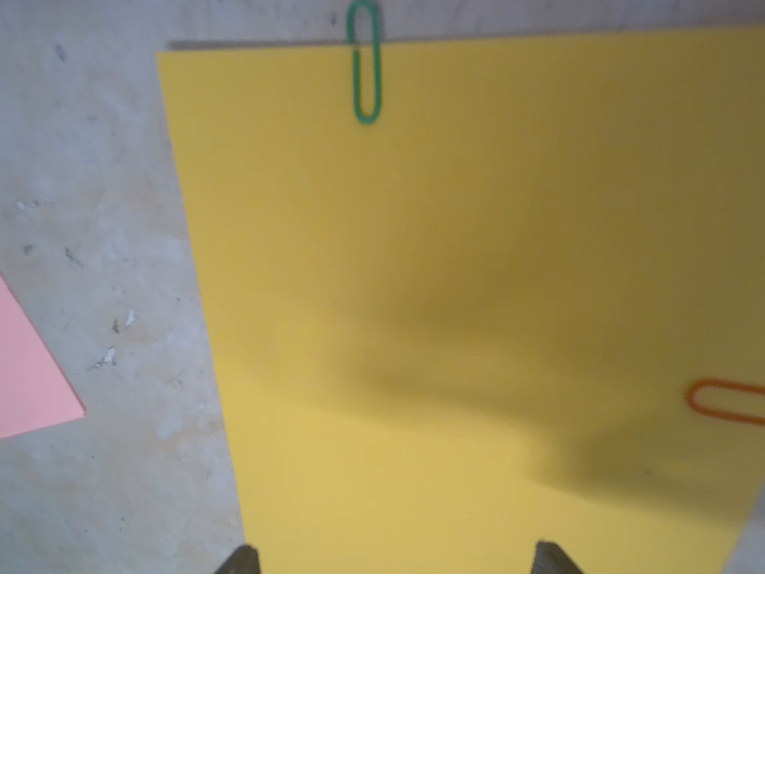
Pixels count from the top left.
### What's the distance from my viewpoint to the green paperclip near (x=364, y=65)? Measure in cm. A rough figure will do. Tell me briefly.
Roughly 8 centimeters.

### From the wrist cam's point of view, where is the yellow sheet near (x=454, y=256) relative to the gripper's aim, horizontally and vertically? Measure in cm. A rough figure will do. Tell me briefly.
Just 1 centimeter right and 6 centimeters up.

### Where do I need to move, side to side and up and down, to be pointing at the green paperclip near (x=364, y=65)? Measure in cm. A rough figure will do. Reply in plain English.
1 centimeter left and 10 centimeters up in the gripper's own frame.

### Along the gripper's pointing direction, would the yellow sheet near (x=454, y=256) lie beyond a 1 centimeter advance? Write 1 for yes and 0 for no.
1

